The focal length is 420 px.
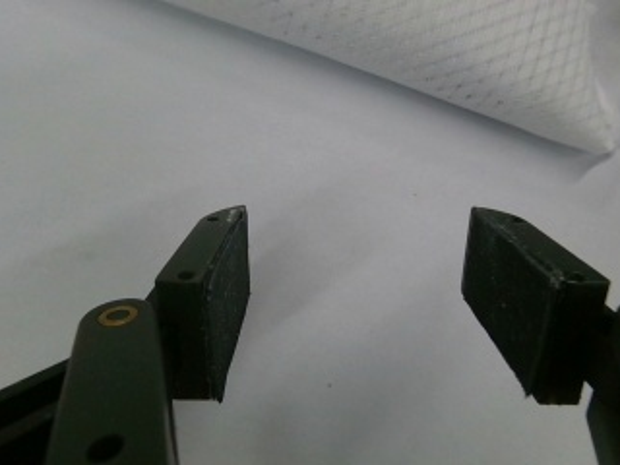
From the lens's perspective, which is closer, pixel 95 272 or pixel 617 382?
pixel 617 382

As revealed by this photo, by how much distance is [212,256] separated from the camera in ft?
0.247

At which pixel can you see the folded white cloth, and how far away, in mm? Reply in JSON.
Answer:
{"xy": [448, 59], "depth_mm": 158}

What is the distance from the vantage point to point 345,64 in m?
0.167

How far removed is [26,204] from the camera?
0.403 feet

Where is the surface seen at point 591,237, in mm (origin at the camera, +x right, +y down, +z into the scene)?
(118, 2, 173)

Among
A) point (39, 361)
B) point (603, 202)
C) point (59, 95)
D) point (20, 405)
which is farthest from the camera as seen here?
point (603, 202)

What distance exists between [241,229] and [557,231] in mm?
139

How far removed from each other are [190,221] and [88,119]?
4.8 cm

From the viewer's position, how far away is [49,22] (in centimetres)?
14.4

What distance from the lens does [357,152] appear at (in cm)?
15.7

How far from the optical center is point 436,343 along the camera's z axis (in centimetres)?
14.0

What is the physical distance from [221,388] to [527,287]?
5.8 cm

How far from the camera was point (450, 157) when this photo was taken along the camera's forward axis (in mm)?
167

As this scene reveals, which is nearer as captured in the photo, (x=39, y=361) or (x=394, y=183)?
(x=39, y=361)

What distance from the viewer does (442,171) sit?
16.4 cm

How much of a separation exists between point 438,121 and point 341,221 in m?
0.065

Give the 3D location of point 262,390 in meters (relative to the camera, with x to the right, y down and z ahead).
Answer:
(-0.014, 0.046, 0.121)
